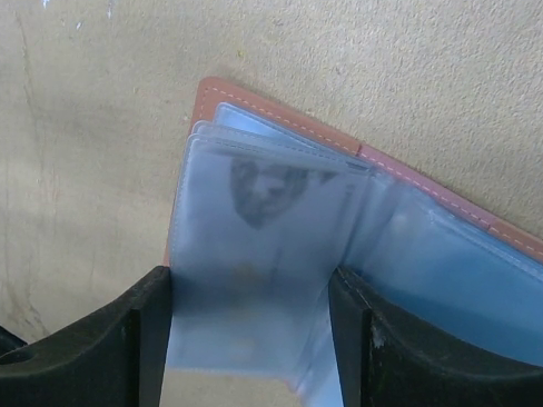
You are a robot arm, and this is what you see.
| distance point (x=533, y=301) to point (x=483, y=158) (m) | 0.041 |
| point (x=483, y=158) z distance from camera (m) | 0.119 |
| point (x=427, y=81) depth estimate (m) | 0.121 |
